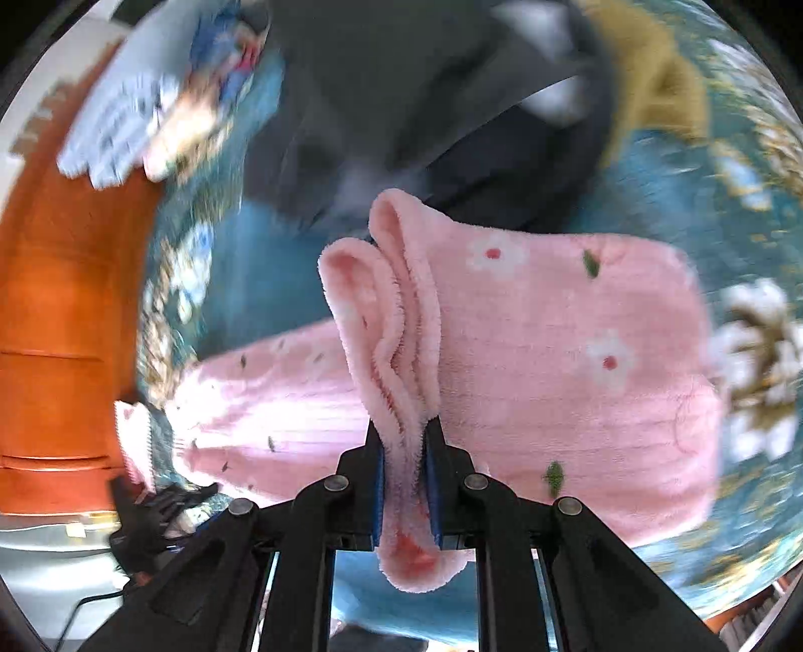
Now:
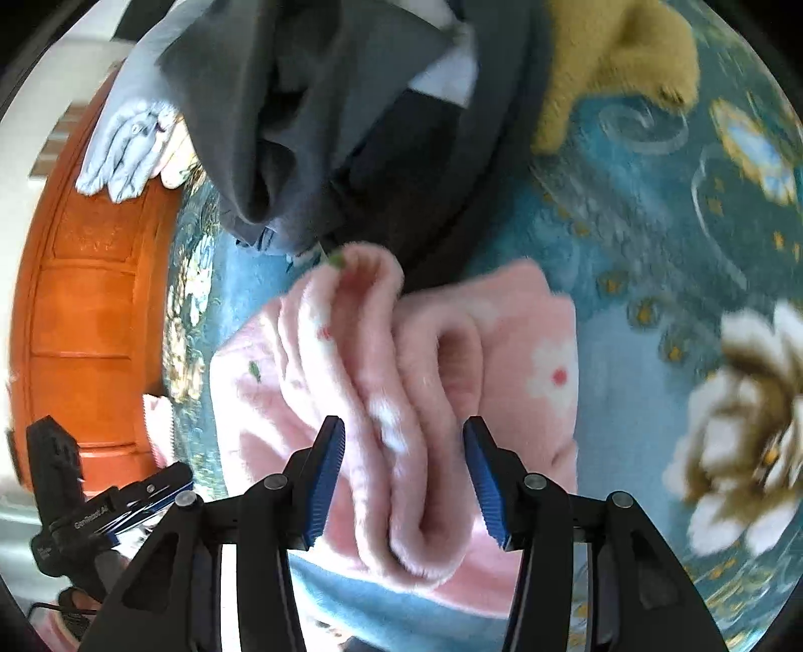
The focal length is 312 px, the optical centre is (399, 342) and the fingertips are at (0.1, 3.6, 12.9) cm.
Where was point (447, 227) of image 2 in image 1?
[527, 225]
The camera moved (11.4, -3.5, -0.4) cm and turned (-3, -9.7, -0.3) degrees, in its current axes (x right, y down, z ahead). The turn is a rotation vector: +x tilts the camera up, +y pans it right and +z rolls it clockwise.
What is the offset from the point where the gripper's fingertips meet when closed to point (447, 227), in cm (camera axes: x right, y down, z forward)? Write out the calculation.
Same point in image 1: (527, 225)
Lens distortion: too large to triangulate
Estimated depth ≈ 19.6 cm
Right of the camera ≈ 3.2 cm
Down from the camera ≈ -7.7 cm
From the fingertips = (right, down, depth) − fingertips = (3.2, -7.7, 19.6) − (0.1, 3.6, 12.9) = (3.1, -11.3, 6.7) cm
Between the fingers? no
